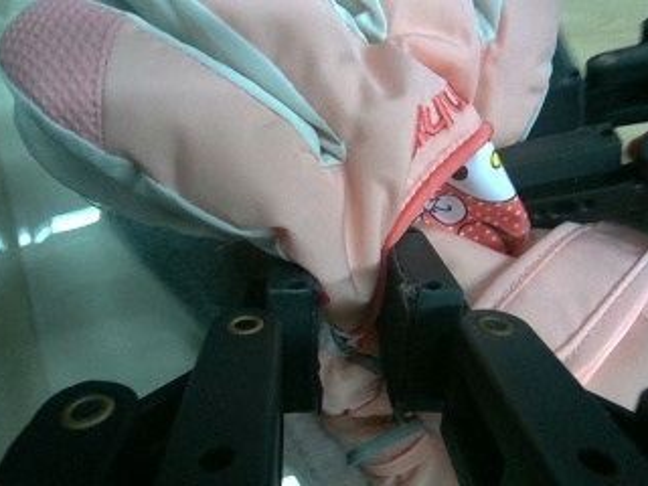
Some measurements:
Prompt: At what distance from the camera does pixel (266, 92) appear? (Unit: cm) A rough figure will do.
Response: 7 cm

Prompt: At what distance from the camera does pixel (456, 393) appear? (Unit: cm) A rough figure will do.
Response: 7 cm

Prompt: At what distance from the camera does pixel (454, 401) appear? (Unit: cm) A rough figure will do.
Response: 7 cm

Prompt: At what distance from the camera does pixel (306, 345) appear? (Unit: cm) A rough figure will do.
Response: 8 cm

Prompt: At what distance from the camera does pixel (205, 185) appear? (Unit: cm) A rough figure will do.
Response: 7 cm

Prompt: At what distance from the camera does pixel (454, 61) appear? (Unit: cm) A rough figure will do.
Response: 9 cm

